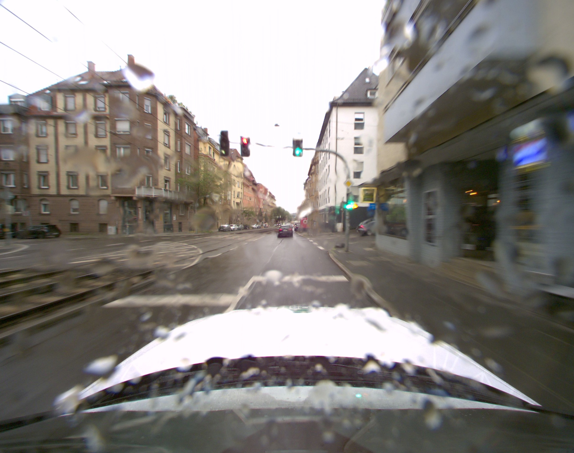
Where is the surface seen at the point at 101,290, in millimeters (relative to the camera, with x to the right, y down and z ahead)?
(-4736, 1609, 5374)

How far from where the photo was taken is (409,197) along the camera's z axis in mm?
7511

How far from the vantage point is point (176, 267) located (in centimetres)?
757

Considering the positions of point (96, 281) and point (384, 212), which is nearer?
point (96, 281)

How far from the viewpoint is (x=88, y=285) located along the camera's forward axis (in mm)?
6021

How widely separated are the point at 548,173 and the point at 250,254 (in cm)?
994

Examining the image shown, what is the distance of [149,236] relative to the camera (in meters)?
25.9

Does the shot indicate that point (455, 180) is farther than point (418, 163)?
No

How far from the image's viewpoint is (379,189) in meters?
10.8

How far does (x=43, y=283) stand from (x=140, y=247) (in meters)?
8.82

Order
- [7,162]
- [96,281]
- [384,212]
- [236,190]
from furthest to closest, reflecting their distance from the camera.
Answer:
1. [236,190]
2. [7,162]
3. [384,212]
4. [96,281]

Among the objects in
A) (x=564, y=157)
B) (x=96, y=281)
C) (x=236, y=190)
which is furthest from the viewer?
(x=236, y=190)

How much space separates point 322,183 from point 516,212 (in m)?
33.6

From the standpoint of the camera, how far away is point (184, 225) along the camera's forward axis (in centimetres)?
3565

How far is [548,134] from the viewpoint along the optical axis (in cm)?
333

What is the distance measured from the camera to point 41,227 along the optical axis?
24168 millimetres

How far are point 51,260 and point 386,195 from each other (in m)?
15.6

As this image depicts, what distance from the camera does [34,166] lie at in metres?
27.5

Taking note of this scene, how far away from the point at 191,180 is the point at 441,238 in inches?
1188

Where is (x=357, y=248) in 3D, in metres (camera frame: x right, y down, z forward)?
(3.71, 1.28, 12.05)

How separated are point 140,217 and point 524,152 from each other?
33.1m

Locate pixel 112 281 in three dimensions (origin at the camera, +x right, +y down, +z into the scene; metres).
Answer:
(-5.33, 1.67, 6.42)

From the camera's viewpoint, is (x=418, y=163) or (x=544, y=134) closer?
(x=544, y=134)
